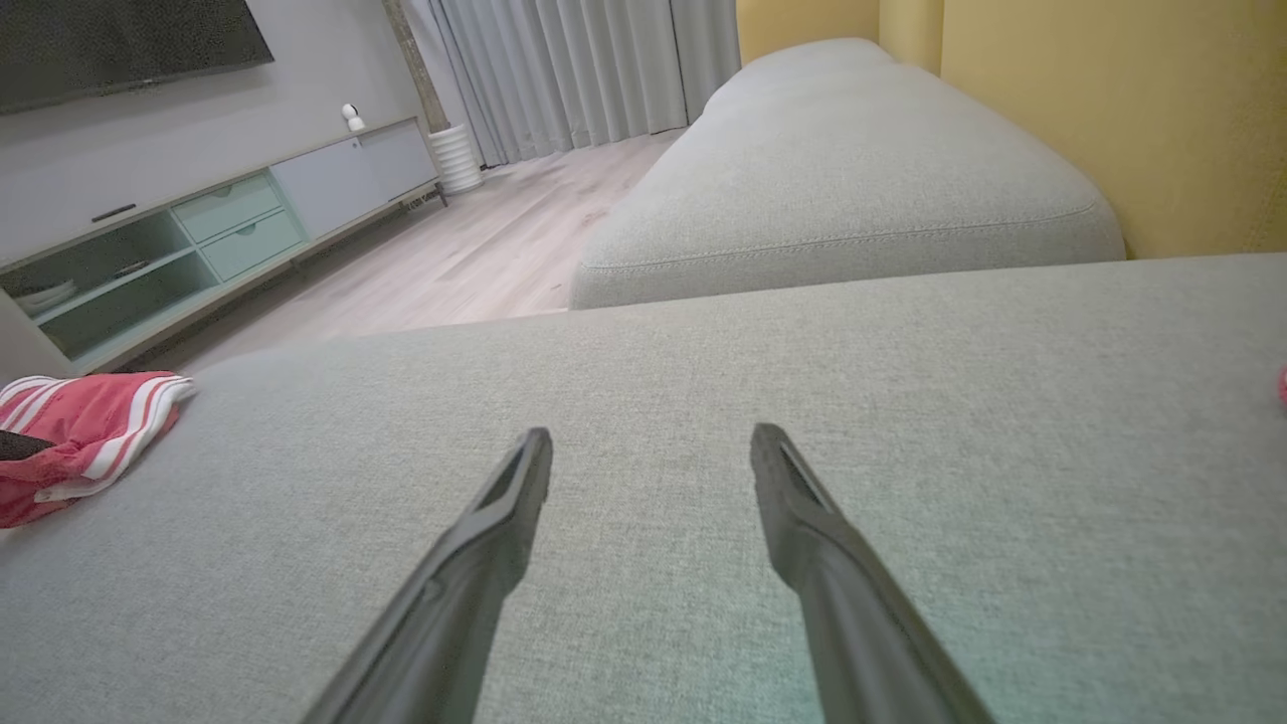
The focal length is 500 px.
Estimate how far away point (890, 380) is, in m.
0.212
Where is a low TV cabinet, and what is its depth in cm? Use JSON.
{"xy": [201, 232], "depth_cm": 172.8}
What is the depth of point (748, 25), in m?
2.250
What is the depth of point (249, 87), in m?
2.194
